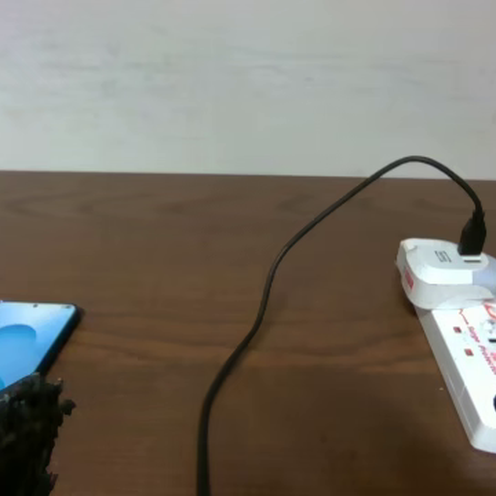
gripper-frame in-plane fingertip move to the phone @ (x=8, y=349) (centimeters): left by 18.9, down by 13.2
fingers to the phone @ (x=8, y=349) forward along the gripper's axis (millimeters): 190
